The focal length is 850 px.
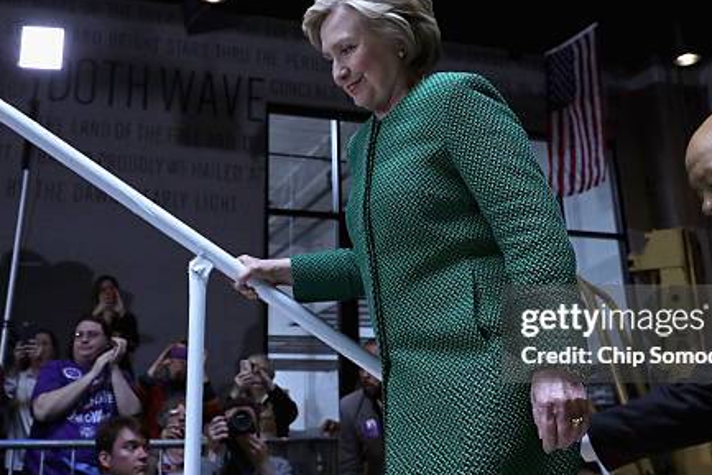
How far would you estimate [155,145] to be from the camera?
6.89 meters

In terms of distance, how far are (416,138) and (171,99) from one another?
6213 millimetres

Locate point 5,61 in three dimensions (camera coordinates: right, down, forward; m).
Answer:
(-2.67, -1.35, 6.67)

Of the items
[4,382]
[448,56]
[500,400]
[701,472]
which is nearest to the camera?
[500,400]

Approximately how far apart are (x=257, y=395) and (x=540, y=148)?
436 centimetres

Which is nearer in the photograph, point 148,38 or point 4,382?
point 4,382

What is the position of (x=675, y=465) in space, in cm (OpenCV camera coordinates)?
(251, 180, 660)

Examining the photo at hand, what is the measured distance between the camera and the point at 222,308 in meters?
6.63

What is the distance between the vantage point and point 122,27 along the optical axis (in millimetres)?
7097

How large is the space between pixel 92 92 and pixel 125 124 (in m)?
0.34

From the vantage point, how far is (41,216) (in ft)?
21.1

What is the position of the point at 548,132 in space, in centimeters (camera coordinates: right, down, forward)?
(179, -98, 780)

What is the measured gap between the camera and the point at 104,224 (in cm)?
659

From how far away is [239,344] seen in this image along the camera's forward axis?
6556 millimetres

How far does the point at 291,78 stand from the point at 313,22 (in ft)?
20.6

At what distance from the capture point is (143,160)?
22.4 feet

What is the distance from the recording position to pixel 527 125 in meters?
8.20

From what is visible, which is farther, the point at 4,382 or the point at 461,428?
the point at 4,382

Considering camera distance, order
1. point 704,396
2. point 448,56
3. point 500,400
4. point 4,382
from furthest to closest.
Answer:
point 448,56
point 4,382
point 704,396
point 500,400

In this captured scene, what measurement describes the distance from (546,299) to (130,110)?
6.36m

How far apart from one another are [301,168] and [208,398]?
2964 millimetres

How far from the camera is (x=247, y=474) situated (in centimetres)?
367
